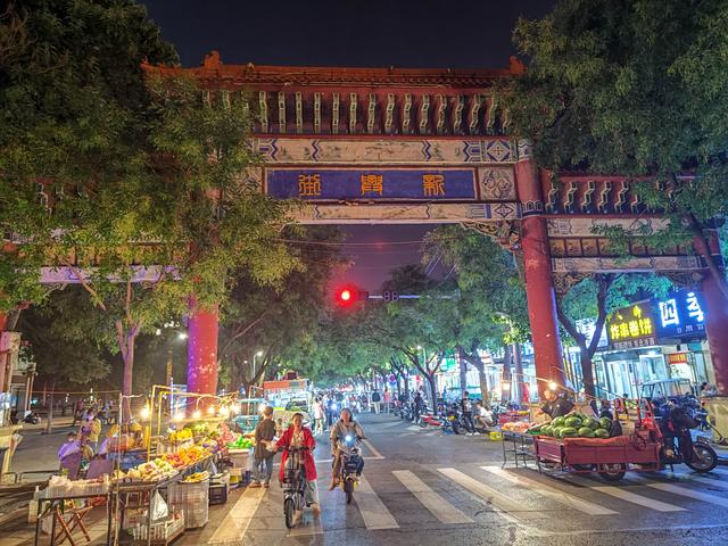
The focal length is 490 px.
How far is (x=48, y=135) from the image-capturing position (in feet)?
31.9

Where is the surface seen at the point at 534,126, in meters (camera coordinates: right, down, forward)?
(5.45, -4.69, 15.69)

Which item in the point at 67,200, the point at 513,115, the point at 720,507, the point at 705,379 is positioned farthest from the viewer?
the point at 705,379

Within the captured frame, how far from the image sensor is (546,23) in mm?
11625

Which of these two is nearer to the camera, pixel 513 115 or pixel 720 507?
pixel 720 507

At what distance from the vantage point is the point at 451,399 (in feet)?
145

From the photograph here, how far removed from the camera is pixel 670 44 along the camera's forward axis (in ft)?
33.9

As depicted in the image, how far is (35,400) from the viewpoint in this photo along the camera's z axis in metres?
48.8

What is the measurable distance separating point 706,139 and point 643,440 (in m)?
6.88

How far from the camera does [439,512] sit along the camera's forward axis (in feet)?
28.2

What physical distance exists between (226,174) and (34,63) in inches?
212

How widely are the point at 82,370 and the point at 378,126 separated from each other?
32.6 metres

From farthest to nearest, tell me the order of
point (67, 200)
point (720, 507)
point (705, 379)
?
point (705, 379), point (67, 200), point (720, 507)

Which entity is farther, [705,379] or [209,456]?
[705,379]

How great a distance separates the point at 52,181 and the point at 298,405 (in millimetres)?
22830

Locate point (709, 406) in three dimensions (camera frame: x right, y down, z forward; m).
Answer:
(11.18, 4.33, 15.84)

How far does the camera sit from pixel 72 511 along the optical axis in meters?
7.89

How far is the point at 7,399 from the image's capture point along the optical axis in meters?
15.8

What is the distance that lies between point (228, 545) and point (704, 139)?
12585 mm

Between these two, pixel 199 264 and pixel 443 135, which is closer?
pixel 199 264

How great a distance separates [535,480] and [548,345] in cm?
519

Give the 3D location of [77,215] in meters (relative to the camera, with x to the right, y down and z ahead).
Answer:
(-6.26, -1.26, 10.71)

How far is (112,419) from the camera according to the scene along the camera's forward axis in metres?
43.1
